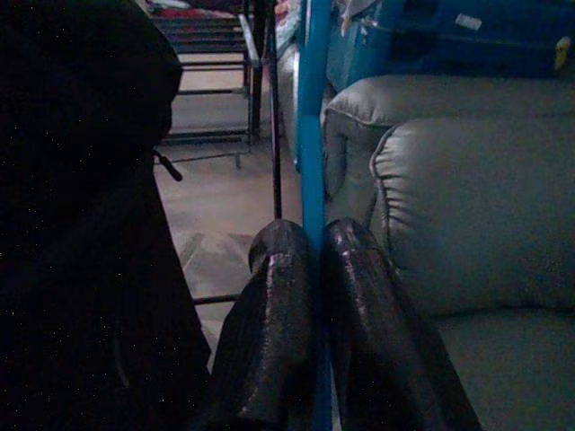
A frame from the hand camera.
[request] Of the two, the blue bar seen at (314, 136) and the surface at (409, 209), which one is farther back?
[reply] The surface at (409, 209)
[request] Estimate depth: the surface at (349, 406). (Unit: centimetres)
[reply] Around 6.5 centimetres
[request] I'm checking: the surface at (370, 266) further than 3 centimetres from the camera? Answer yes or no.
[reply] Yes
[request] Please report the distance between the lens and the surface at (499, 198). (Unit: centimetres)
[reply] Around 36.8 centimetres
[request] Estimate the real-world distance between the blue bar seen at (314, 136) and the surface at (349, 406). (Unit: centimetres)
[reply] Around 6.9 centimetres
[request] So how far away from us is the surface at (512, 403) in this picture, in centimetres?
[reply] Around 31.6 centimetres
